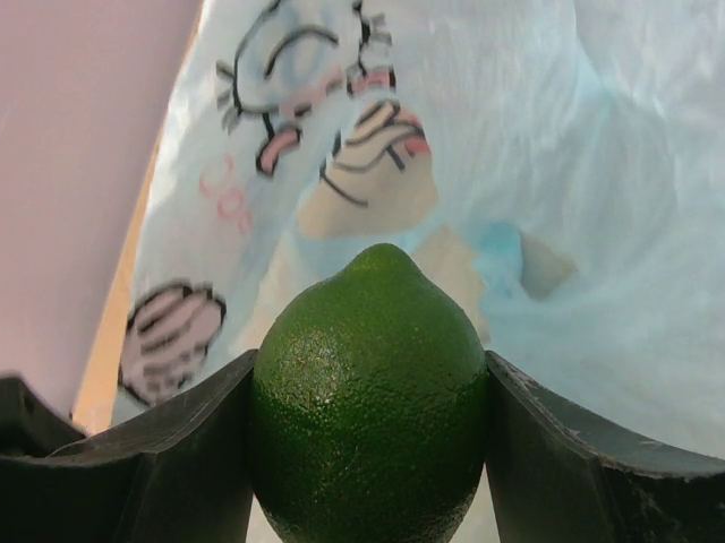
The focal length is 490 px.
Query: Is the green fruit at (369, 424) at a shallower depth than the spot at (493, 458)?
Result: yes
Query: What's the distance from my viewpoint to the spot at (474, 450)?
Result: 4.3 inches
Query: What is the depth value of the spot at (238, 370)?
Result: 4.7 inches
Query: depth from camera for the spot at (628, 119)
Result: 9.4 inches
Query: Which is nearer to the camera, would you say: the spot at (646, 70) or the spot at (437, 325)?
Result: the spot at (437, 325)
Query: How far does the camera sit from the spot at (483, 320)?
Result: 10.8 inches
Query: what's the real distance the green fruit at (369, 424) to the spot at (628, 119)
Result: 8.6 inches
